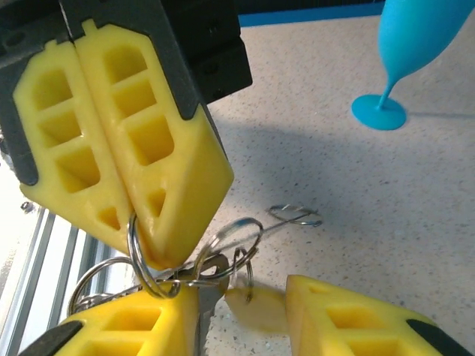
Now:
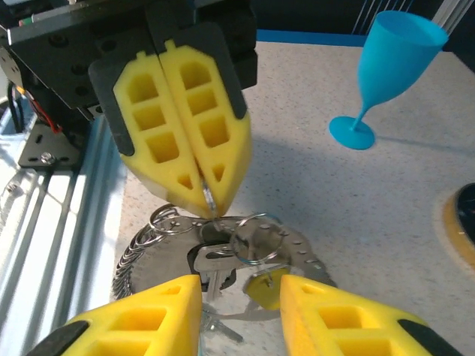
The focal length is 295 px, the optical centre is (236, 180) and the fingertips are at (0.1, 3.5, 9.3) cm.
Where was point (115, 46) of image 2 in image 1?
[23, 39]
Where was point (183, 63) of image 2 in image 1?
[107, 48]
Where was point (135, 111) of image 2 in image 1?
[41, 121]
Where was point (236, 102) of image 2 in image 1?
[181, 95]
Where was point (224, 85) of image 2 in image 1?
[164, 73]
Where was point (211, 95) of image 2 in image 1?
[149, 87]
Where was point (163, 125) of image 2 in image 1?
[78, 138]
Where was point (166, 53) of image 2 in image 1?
[84, 38]
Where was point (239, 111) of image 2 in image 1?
[185, 108]
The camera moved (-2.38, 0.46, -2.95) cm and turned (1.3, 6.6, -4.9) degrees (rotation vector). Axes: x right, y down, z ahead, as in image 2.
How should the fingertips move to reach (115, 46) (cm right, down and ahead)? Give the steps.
In image 1: (23, 39)
Lens distortion: small
Without the rotation = (23, 39) rotated by (-1.3, -6.6, 4.9) degrees = (-16, 14)
Shift in x = -16 - 115 = -131 px
Pixels from centre = -16 - 236 = -252 px
Depth = (focal length * move right - pixels from centre * move ahead) / shift = (295 * (-2.38) - (-252) * (-2.95)) / (-131) = (-702.1 - 743.4) / (-131) = -1445.5 / (-131) = 11.0 cm
Right of the camera = (x - centre x) * depth / focal length = (115 - 236) * 11.0 / 295 = -4.5 cm
Down from the camera = (y - centre y) * depth / focal length = (46 - 180) * 11.0 / 295 = -5.0 cm
From the fingertips = (right, down, depth) - fingertips = (-4.5, -5.0, 11.0) - (0.1, 3.5, 9.3) = (-4.6, -8.5, 1.7) cm
Between the fingers? no
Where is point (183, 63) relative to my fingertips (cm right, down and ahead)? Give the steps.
In image 1: (107, 48)
Lens distortion: small
Without the rotation = (107, 48) rotated by (-1.3, -6.6, 4.9) degrees = (78, 36)
Shift in x = 78 - 183 = -105 px
Pixels from centre = 78 - 236 = -158 px
Depth = (focal length * move right - pixels from centre * move ahead) / shift = (295 * (-2.38) - (-158) * (-2.95)) / (-105) = (-702.1 - 466.1) / (-105) = -1168.2 / (-105) = 11.1 cm
Right of the camera = (x - centre x) * depth / focal length = (183 - 236) * 11.1 / 295 = -2.0 cm
Down from the camera = (y - centre y) * depth / focal length = (63 - 180) * 11.1 / 295 = -4.4 cm
From the fingertips = (right, down, depth) - fingertips = (-2.0, -4.4, 11.1) - (0.1, 3.5, 9.3) = (-2.1, -7.9, 1.8) cm
Between the fingers? no
